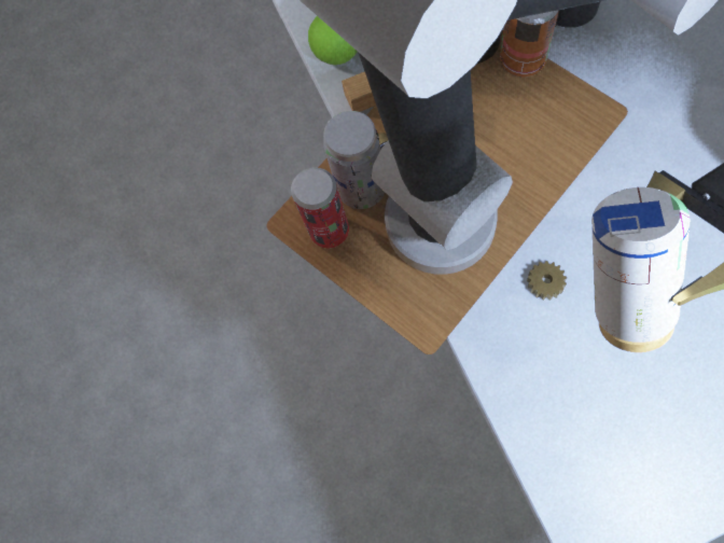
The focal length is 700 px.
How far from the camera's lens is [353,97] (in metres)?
0.96

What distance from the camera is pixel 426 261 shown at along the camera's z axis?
0.87m

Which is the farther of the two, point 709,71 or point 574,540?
point 709,71

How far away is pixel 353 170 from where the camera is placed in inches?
32.81

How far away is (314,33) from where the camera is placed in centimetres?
97.4

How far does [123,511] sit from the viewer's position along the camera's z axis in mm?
1530

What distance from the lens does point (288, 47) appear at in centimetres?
187.8

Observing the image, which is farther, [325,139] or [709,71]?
[709,71]

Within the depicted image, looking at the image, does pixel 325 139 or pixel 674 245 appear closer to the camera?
pixel 674 245

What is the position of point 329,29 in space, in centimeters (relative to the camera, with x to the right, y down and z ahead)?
(-4.5, -33.0, 96.4)

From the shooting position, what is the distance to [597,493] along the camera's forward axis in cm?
80.0

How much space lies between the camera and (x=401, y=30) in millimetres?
409

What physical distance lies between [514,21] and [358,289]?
1.297ft

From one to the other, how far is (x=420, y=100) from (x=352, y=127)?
0.29 metres

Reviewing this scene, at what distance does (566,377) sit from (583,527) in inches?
6.75

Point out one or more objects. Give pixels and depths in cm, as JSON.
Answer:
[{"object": "can", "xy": [527, 43], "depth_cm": 91.1}, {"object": "gear", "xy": [543, 287], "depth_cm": 87.0}, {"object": "block", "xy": [358, 93], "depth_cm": 96.2}]

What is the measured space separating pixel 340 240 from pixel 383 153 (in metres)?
0.17

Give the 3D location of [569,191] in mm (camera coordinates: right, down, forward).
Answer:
(276, -107, 925)
